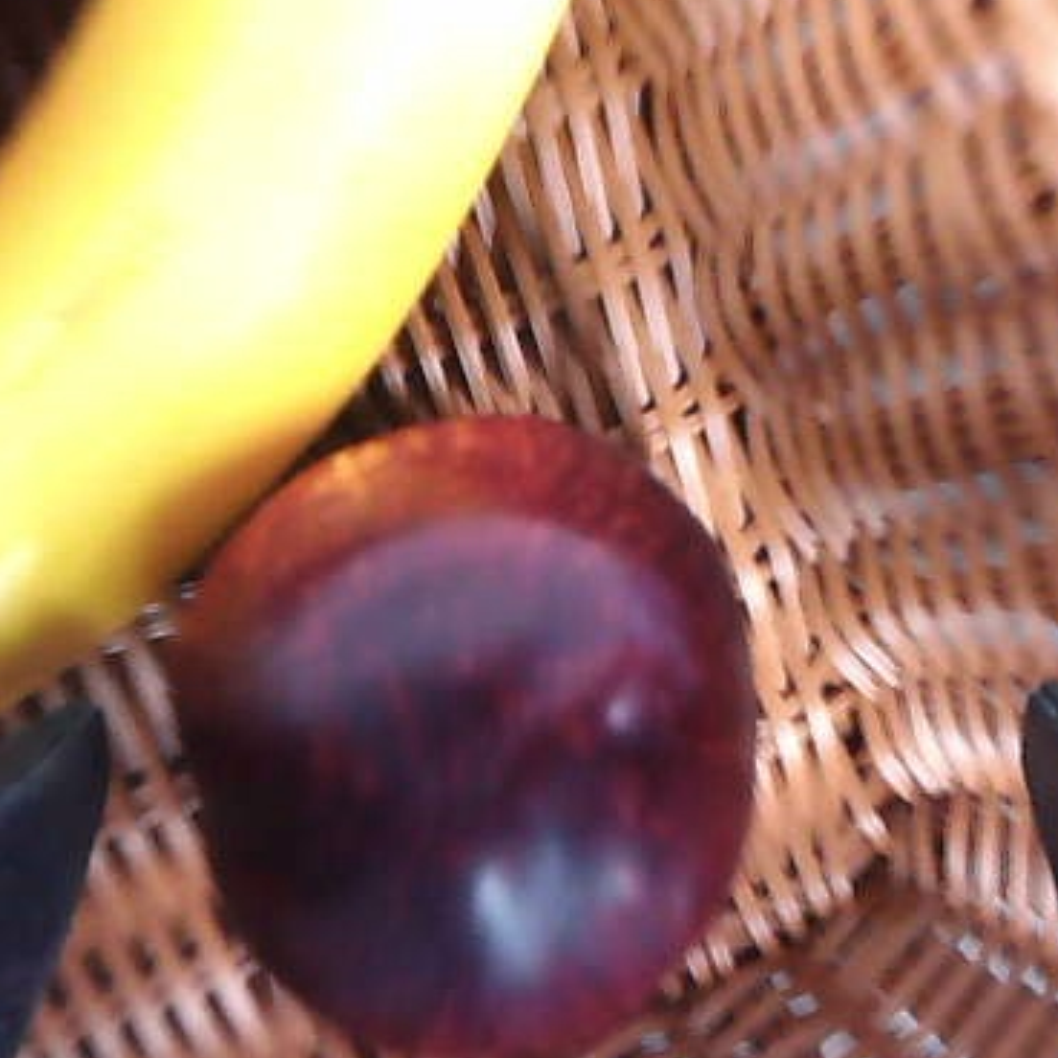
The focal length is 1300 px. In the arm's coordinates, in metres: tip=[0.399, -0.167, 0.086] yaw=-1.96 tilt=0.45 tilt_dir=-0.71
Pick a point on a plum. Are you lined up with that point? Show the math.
Plum: pixel (467, 731)
Going straight down, the gripper lands at: (581, 729)
Gap right in the picture ≈ -0.012 m
Gap up in the picture ≈ 0.002 m
Picture right, in the arm's axes = (cos(yaw), sin(yaw)) = (cos(-1.96), sin(-1.96)) = (-0.379, -0.925)
Picture up, in the arm's axes = (-sin(yaw), cos(yaw)) = (0.925, -0.379)
Move = gap right * picture right + gap up * picture up = -0.012 * (-0.379, -0.925) + 0.002 * (0.925, -0.379) = (0.006, 0.010) m
Target = tip + move = (0.399, -0.167) + (0.006, 0.010) = (0.405, -0.157) m
Length of the move = sqrt(0.006^2 + 0.010^2) = 0.012 m
Lined up (within 0.02 m)? 0.012 < 0.02, so yes
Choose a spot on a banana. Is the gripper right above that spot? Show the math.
Banana: pixel (150, 300)
Going straight down, the gripper lands at: (581, 729)
Gap right in the picture ≈ -0.040 m
Gap up in the picture ≈ 0.040 m
Picture right, in the arm's axes = (cos(yaw), sin(yaw)) = (cos(-1.96), sin(-1.96)) = (-0.379, -0.925)
Picture up, in the arm's axes = (-sin(yaw), cos(yaw)) = (0.925, -0.379)
Move = gap right * picture right + gap up * picture up = -0.040 * (-0.379, -0.925) + 0.040 * (0.925, -0.379) = (0.052, 0.022) m
Target = tip + move = (0.399, -0.167) + (0.052, 0.022) = (0.451, -0.145) m
Length of the move = sqrt(0.052^2 + 0.022^2) = 0.056 m
Lined up (within 0.02 m)? 0.056 >= 0.02, so no
